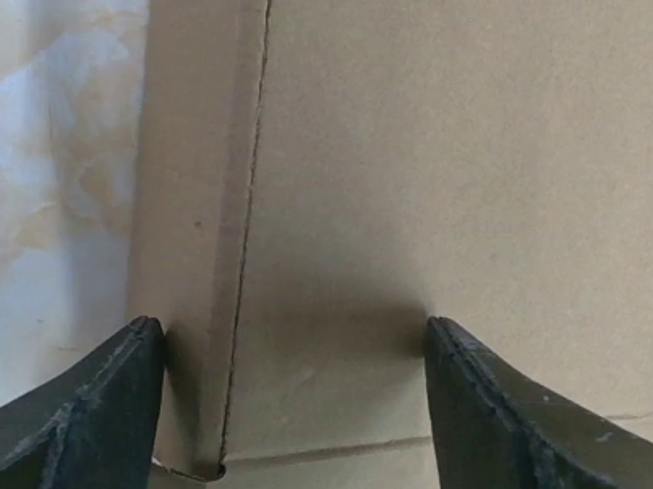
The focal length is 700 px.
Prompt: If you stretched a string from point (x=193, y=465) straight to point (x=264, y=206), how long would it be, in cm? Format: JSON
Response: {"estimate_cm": 5.3}

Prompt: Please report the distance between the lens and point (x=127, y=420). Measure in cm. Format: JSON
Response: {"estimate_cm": 11.2}

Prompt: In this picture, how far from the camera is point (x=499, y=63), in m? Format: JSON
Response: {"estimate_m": 0.150}

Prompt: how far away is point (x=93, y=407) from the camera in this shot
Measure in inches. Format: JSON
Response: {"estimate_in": 3.8}

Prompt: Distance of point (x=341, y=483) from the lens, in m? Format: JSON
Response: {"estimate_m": 0.149}

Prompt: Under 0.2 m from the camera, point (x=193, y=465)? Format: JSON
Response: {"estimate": true}

